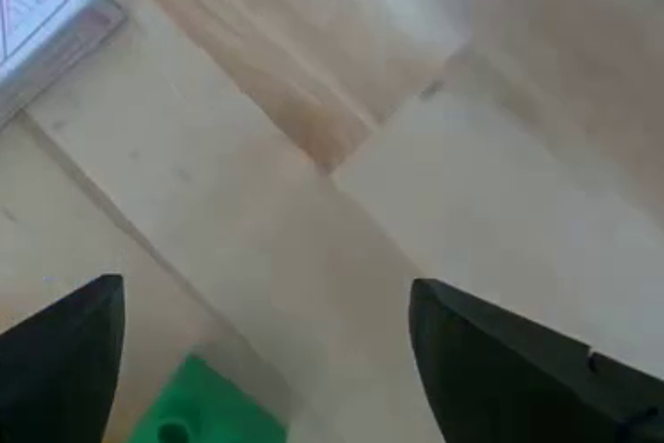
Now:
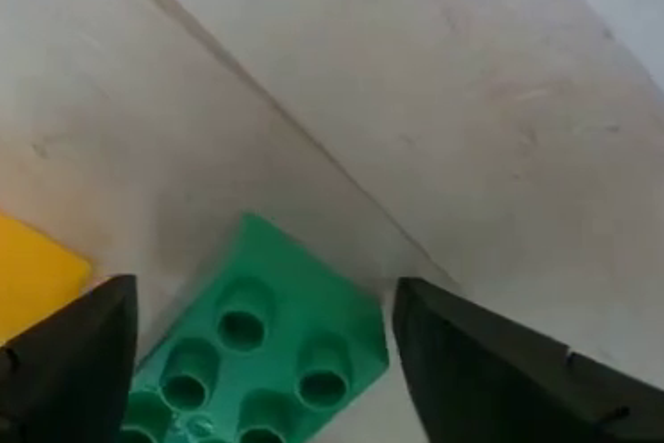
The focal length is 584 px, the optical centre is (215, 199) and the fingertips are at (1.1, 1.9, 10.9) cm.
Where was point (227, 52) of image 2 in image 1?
[181, 275]
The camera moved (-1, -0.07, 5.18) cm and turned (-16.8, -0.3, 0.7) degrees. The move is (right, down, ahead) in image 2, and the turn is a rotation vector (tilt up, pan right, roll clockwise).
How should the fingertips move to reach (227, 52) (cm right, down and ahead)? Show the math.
Match in image 1: (181, 275)
Lens distortion: small
With the camera's turn undone = (181, 275) rotated by (16.8, 0.3, -0.7) degrees = (184, 103)
Disparity in y = 103 − 52 = 51 px
Pixels from centre = 103 − 199 = -96 px
Depth = (focal length × move down − pixels from centre × move ahead) ÷ disparity = (584 × (-0.07) − (-96) × 5.18) ÷ 51 = (-40.88 − (-497.28)) ÷ 51 = 456.4 ÷ 51 = 8.9 cm
Right of the camera = (x − centre x) × depth ÷ focal length = (227 − 215) × 8.9 ÷ 584 = 0.2 cm
Down from the camera = (y − centre y) × depth ÷ focal length = (52 − 199) × 8.9 ÷ 584 = -2.2 cm
Offset = (right, down, depth) − fingertips = (0.2, -2.2, 8.9) − (1.1, 1.9, 10.9) = (-0.9, -4.1, -2.0) cm
Between the fingers? no
